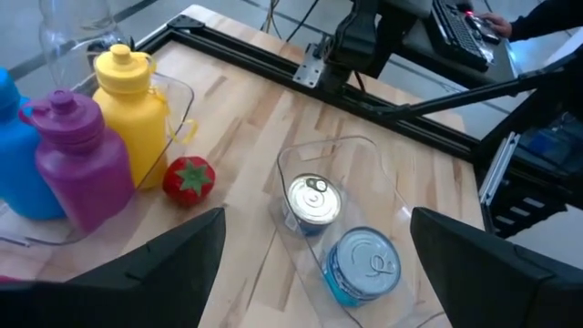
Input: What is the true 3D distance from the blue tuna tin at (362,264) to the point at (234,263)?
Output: ~162 mm.
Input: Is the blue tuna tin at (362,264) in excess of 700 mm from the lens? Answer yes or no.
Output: No.
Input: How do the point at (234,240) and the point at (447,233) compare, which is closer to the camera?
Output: The point at (447,233).
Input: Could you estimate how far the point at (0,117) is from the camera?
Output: ~250 mm.
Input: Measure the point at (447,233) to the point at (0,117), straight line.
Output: ~343 mm.
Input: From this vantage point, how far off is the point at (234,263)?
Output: ~382 mm.
